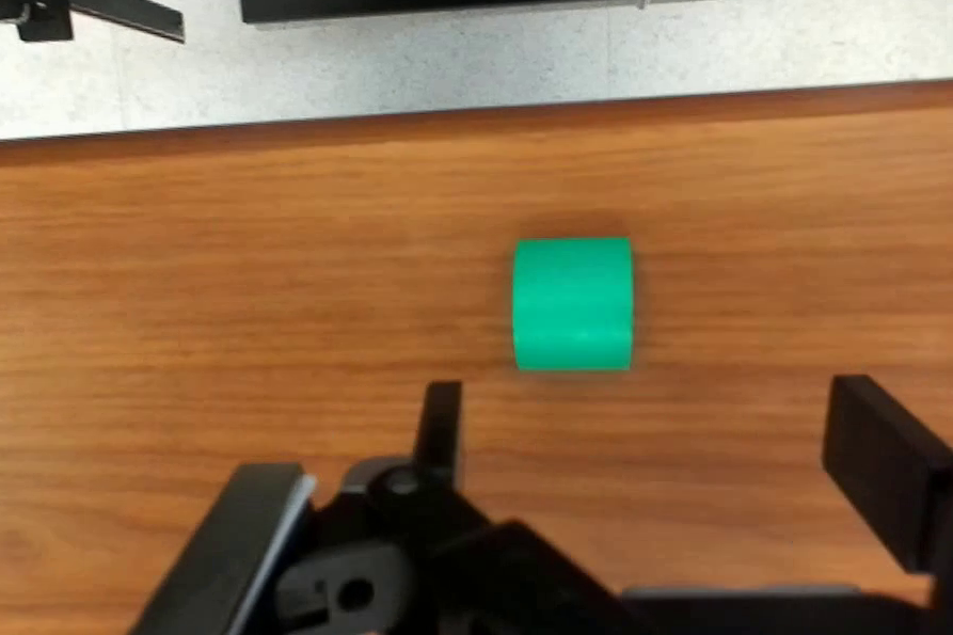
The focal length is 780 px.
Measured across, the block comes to three centimetres.
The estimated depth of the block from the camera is nineteen centimetres.
